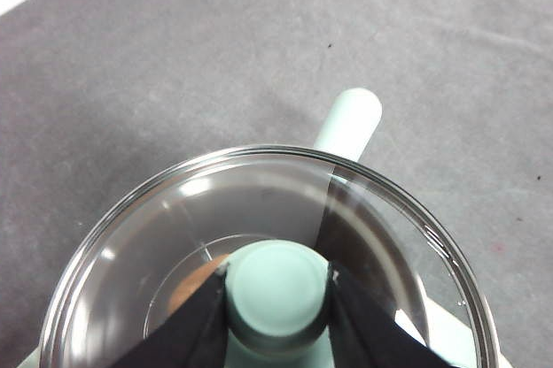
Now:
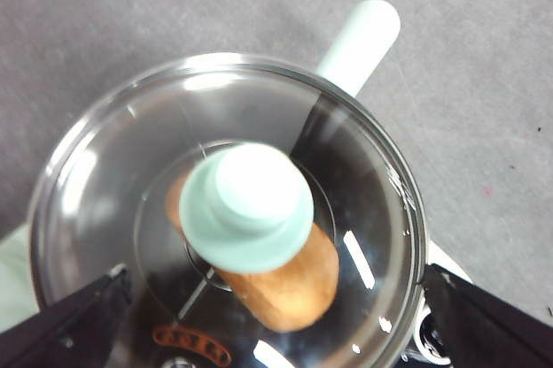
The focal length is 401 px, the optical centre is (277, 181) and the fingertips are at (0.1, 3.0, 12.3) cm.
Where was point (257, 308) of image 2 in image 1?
out of view
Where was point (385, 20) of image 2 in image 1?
[365, 106]
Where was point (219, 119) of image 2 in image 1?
[226, 213]
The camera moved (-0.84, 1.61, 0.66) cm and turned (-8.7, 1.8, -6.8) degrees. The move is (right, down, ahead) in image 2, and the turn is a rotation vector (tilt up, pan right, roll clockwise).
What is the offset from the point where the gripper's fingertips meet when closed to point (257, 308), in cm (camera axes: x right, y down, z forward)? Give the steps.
Same point in image 1: out of view, so can't triangulate
Depth by eye ≈ 17.1 cm
Right of the camera = (x - centre x) · depth / focal length = (257 - 277) · 17.1 / 401 = -0.9 cm
Down from the camera = (y - centre y) · depth / focal length = (308 - 181) · 17.1 / 401 = 5.4 cm
Offset = (right, down, depth) - fingertips = (-0.9, 5.4, 17.1) - (0.1, 3.0, 12.3) = (-1.0, 2.4, 4.8) cm
If I closed now, would that point be between the fingertips? no
